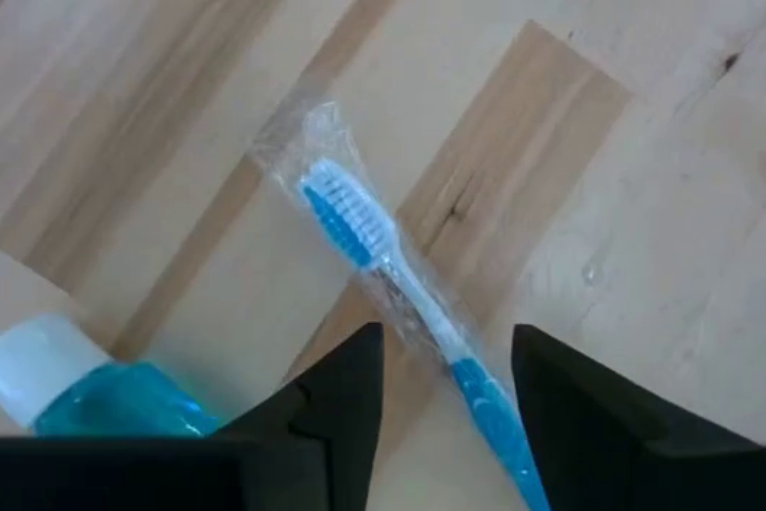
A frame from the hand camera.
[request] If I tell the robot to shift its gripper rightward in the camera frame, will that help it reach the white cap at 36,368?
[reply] no
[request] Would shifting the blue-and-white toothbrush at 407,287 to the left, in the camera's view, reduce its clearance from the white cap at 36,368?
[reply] yes
